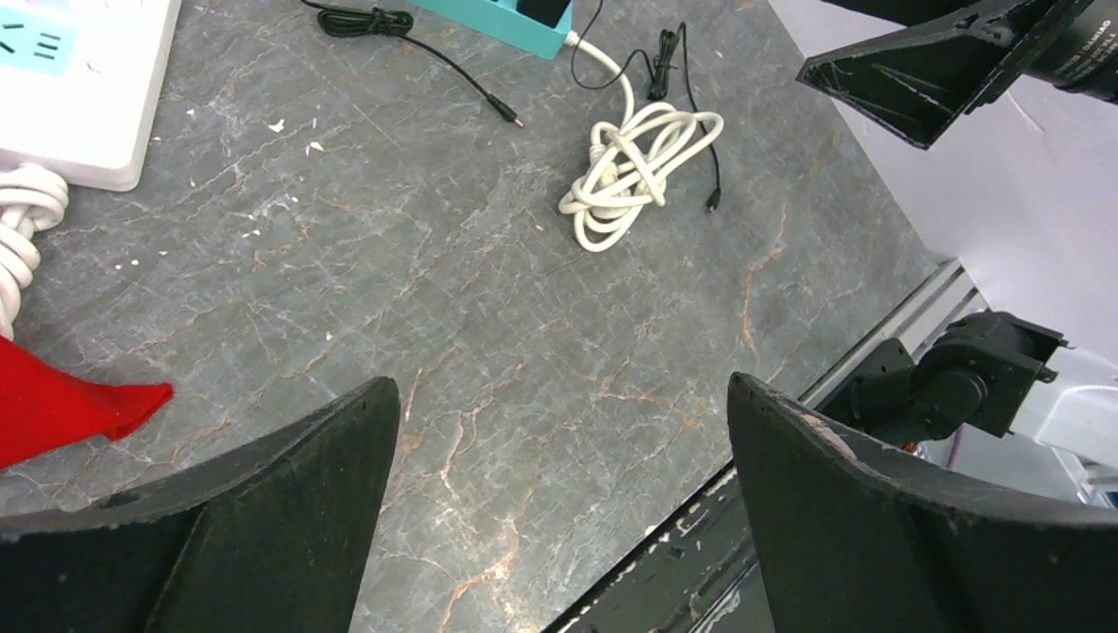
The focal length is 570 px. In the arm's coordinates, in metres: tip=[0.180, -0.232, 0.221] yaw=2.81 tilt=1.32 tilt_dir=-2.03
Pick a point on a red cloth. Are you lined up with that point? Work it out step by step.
Red cloth: pixel (59, 409)
Where the gripper would land if it went straight down: (399, 482)
Error right in the picture ≈ -0.149 m
Error up in the picture ≈ 0.018 m
Picture right, in the arm's axes = (cos(yaw), sin(yaw)) = (cos(2.81), sin(2.81)) = (-0.946, 0.326)
Picture up, in the arm's axes = (-sin(yaw), cos(yaw)) = (-0.326, -0.946)
Move = error right * picture right + error up * picture up = -0.149 * (-0.946, 0.326) + 0.018 * (-0.326, -0.946) = (0.135, -0.066) m
Goal = tip + move = (0.180, -0.232) + (0.135, -0.066) = (0.315, -0.298) m
Distance to move = sqrt(0.135^2 + (-0.066)^2) = 0.150 m
Lined up (within 0.02 m)? 0.150 >= 0.02, so no
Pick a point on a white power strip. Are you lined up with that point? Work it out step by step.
White power strip: pixel (83, 46)
Where the gripper would land if it went straight down: (399, 482)
Error right in the picture ≈ -0.190 m
Error up in the picture ≈ 0.204 m
Picture right, in the arm's axes = (cos(yaw), sin(yaw)) = (cos(2.81), sin(2.81)) = (-0.946, 0.326)
Picture up, in the arm's axes = (-sin(yaw), cos(yaw)) = (-0.326, -0.946)
Move = error right * picture right + error up * picture up = -0.190 * (-0.946, 0.326) + 0.204 * (-0.326, -0.946) = (0.113, -0.255) m
Goal = tip + move = (0.180, -0.232) + (0.113, -0.255) = (0.293, -0.487) m
Distance to move = sqrt(0.113^2 + (-0.255)^2) = 0.279 m
Lined up (within 0.02 m)? 0.279 >= 0.02, so no
